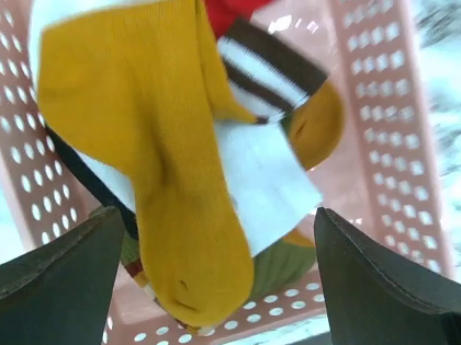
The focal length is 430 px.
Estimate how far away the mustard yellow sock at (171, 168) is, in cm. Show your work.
Physical span: about 16.6 cm
Edge pixels: (103, 11), (234, 310)
Apparent span = sqrt((234 - 103)^2 + (310 - 11)^2) = 326 px
Distance from the camera = focal length * physical span / apparent span = 430 * 16.6 / 326 = 21.9 cm
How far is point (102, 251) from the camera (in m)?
0.12
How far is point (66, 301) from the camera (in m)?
0.10
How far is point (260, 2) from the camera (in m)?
0.27
